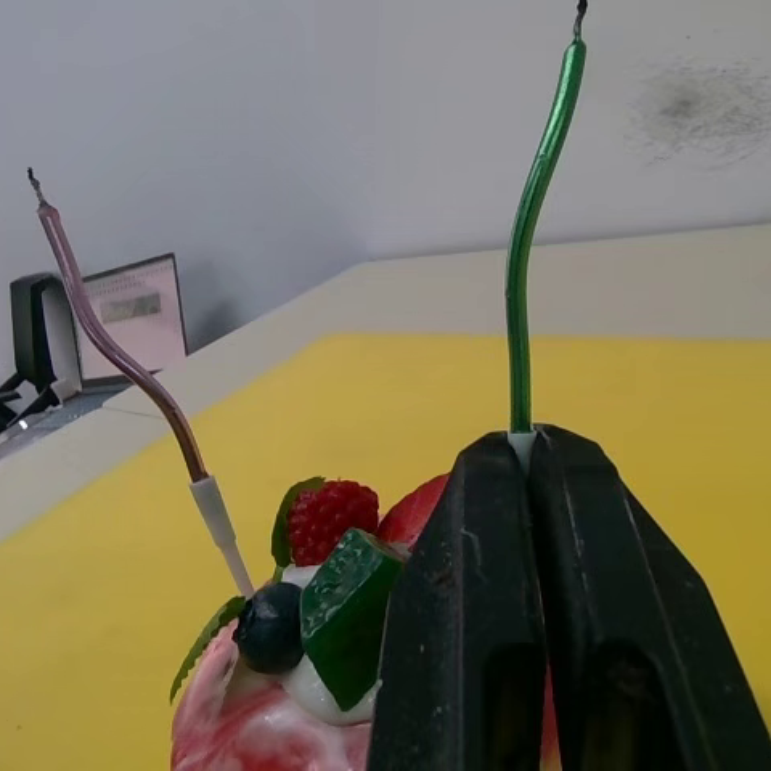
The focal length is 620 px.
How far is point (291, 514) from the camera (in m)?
0.126
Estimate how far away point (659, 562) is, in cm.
6.7
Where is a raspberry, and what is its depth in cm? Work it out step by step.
Position in the image: (325, 513)
Edges: (287, 538), (377, 500)
Span in the image = sqrt((377 - 287)**2 + (538 - 500)**2) = 98 px
Physical span ~ 1.9 cm
Depth = focal length * physical span / span in the image = 620 * 1.9 / 98 = 12.0 cm
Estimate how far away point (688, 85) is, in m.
0.529
